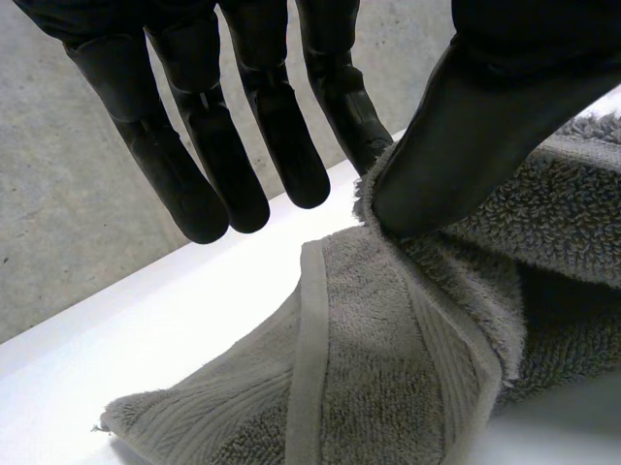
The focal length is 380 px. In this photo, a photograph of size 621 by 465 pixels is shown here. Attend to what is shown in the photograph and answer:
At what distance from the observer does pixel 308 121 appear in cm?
79.0

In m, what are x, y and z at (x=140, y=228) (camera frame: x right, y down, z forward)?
(-0.278, -0.012, 0.616)

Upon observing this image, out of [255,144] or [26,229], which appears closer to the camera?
[26,229]

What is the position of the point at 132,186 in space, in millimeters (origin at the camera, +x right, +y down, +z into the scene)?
(-285, -79, 605)

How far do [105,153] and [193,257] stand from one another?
20.9cm

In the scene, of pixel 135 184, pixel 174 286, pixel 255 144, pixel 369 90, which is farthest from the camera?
pixel 369 90

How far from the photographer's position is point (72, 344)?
0.428m

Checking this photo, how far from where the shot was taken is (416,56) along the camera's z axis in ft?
3.179

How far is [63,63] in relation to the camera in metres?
0.541

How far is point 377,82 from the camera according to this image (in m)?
0.898

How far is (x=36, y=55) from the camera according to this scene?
1.713 ft

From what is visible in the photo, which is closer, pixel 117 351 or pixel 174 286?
pixel 117 351

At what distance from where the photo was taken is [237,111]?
0.699 metres

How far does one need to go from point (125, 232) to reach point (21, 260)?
0.139 m

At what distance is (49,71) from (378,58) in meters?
0.667

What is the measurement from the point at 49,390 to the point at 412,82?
95.8 cm

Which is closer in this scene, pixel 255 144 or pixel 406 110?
pixel 255 144

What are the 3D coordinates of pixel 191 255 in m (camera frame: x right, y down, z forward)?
(-0.187, 0.031, 0.593)

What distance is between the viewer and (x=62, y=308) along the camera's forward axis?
0.558 m

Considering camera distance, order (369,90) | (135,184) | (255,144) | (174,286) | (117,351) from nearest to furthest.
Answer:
(117,351) → (174,286) → (135,184) → (255,144) → (369,90)

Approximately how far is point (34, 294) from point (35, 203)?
0.423ft

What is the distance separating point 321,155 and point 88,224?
0.461 m

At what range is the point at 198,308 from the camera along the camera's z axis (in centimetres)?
41.2
